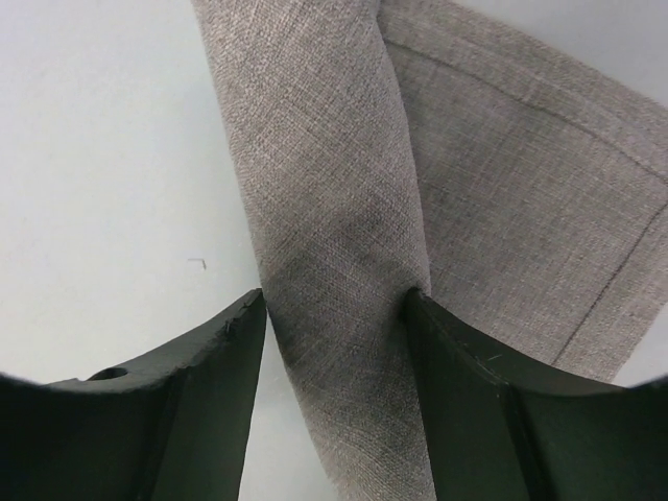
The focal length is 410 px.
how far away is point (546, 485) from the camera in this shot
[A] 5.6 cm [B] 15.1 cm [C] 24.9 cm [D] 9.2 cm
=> [A] 5.6 cm
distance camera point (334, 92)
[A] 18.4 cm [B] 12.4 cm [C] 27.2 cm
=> [B] 12.4 cm
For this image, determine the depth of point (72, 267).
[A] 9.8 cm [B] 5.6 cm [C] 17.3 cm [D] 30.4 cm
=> [C] 17.3 cm
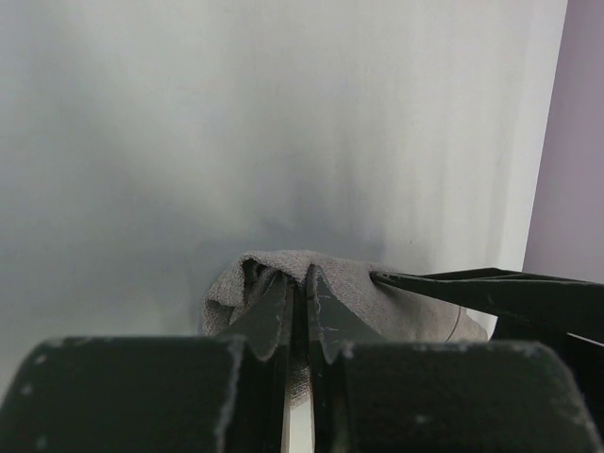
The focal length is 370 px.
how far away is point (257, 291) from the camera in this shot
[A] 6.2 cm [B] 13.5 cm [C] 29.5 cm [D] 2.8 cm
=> [B] 13.5 cm
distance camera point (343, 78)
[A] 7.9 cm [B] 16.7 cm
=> [B] 16.7 cm
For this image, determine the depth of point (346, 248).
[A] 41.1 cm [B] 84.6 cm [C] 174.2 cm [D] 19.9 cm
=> [D] 19.9 cm
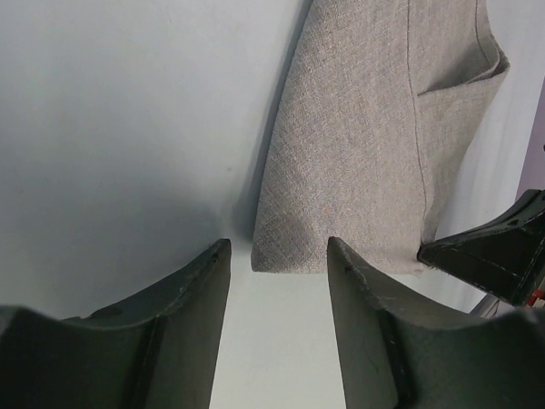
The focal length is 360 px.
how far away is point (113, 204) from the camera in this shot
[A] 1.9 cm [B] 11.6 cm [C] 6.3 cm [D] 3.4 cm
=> [B] 11.6 cm
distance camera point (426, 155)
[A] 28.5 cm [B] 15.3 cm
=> [A] 28.5 cm
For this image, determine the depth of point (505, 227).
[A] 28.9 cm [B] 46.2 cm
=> [A] 28.9 cm
